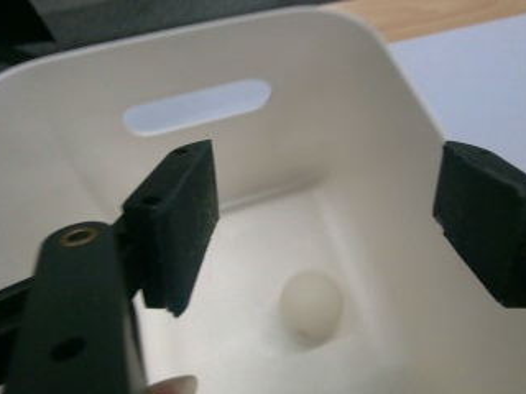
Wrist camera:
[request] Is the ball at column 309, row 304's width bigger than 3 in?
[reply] No.
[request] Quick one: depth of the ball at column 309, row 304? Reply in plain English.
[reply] Relative to the camera, the ball at column 309, row 304 sits at a depth of 24.8 cm.
